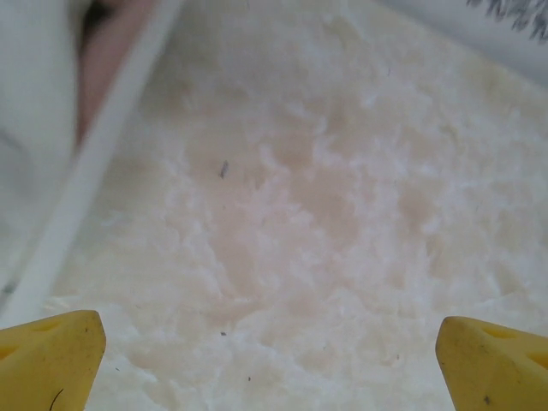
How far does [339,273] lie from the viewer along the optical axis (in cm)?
29.4

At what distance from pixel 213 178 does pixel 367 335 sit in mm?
188

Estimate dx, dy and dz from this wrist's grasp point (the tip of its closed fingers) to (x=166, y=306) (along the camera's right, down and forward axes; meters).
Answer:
(-0.077, 0.040, 0.159)

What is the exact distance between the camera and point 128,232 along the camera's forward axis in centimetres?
25.5

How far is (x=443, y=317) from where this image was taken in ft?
1.03

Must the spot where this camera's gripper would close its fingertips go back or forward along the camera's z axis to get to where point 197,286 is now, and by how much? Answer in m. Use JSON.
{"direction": "forward", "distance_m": 0.167}

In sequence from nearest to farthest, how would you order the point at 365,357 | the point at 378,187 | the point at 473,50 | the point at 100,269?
the point at 100,269 → the point at 365,357 → the point at 378,187 → the point at 473,50

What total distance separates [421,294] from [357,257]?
0.07 meters

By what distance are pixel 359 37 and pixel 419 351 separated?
1.018 ft

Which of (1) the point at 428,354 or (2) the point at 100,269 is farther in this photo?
(1) the point at 428,354

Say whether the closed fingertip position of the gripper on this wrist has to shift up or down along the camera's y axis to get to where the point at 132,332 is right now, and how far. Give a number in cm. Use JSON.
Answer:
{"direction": "down", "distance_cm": 5.6}

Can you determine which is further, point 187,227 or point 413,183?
point 413,183

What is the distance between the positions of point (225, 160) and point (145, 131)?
68 mm

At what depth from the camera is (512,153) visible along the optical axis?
0.37 metres

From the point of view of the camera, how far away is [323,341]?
27.9 centimetres

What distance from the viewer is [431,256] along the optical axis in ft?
1.05

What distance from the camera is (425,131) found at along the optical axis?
1.133ft

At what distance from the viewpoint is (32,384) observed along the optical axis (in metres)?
0.07

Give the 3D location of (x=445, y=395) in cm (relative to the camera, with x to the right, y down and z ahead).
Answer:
(16.0, 16.8, 30.0)

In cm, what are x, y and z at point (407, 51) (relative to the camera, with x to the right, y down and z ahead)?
(14.8, -16.7, 35.7)

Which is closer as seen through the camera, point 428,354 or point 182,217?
point 182,217

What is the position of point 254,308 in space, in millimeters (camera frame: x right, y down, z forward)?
(-11, 80, 269)

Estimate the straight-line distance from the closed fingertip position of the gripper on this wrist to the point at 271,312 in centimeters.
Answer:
18.5

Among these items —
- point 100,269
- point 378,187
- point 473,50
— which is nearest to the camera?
point 100,269

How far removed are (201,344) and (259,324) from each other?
0.05 meters

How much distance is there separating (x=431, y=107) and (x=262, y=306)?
269 mm

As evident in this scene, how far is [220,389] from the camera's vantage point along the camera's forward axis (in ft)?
0.83
